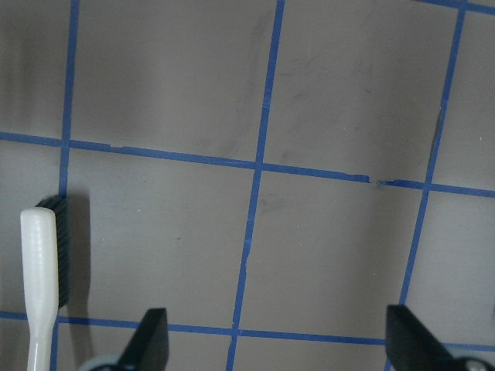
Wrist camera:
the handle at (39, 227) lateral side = left
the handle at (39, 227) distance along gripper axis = 0.25 m
